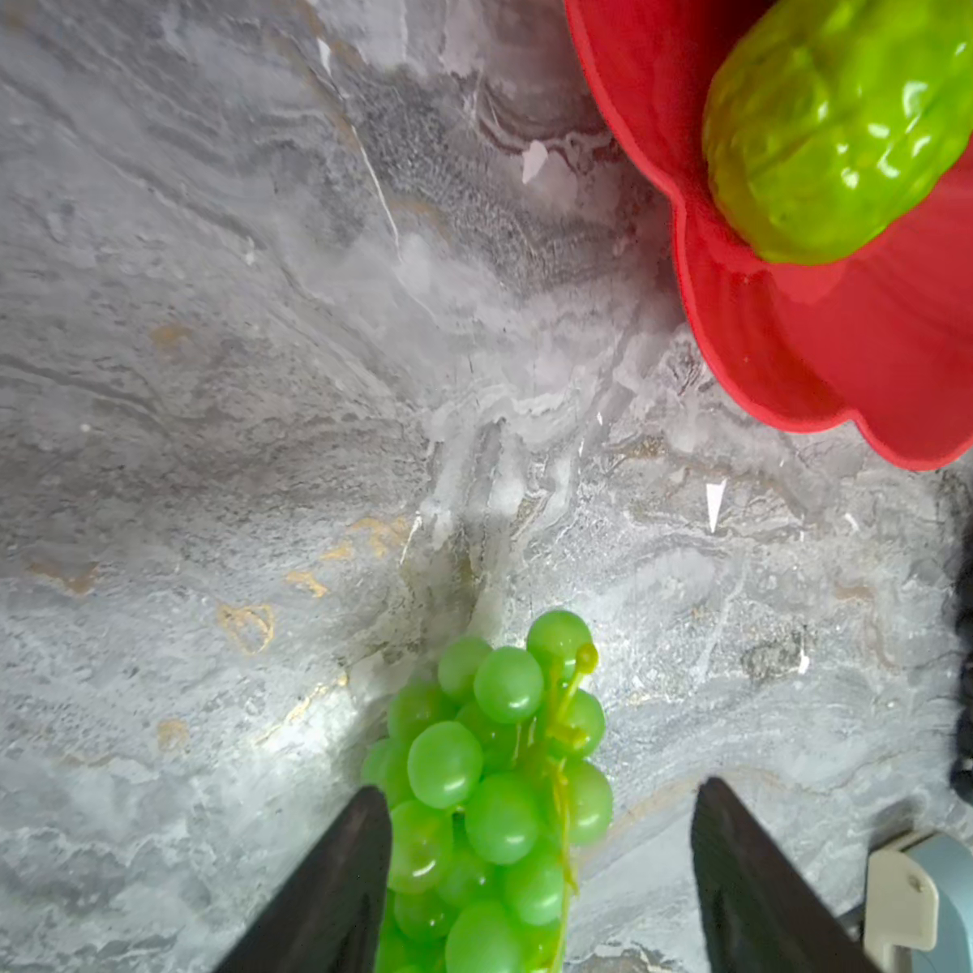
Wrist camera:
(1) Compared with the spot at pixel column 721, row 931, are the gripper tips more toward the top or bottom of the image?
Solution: top
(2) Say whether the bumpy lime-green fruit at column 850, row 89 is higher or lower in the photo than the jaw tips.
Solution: higher
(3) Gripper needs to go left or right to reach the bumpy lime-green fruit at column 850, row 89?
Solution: right
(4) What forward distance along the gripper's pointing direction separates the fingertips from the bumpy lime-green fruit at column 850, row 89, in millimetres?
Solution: 100mm
